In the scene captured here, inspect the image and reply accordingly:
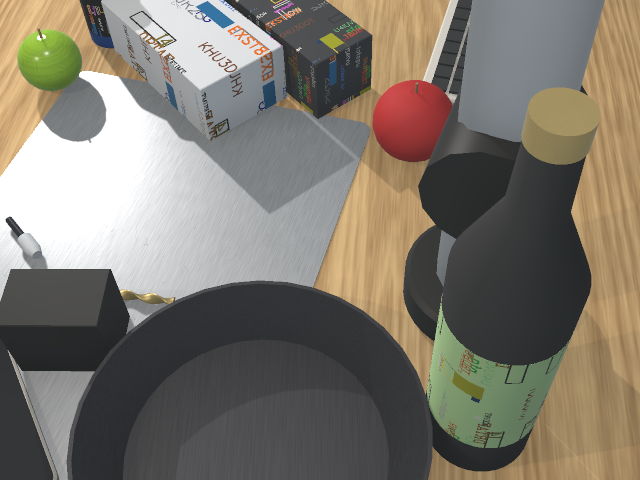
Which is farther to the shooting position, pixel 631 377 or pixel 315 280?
pixel 315 280

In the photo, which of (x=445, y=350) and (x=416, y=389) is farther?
(x=416, y=389)

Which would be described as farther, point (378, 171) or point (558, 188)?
point (378, 171)

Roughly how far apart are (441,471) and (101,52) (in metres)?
0.56

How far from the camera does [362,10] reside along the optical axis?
2.868 feet

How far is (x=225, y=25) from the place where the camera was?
759 mm

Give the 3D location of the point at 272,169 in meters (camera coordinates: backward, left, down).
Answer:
(-0.730, 0.044, -0.065)

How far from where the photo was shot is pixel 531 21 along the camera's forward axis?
393 mm

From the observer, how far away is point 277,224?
2.263ft

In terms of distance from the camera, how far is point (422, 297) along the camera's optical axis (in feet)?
1.96

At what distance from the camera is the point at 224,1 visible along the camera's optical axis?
2.568ft

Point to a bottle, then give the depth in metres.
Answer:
[513,293], 0.395 metres

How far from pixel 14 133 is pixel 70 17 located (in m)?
0.18

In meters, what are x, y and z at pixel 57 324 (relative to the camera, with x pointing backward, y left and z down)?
(-0.555, 0.183, 0.059)

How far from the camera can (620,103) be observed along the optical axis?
771 millimetres

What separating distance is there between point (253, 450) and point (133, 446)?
8.6 cm

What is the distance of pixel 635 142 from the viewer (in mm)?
739

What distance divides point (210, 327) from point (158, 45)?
293 mm
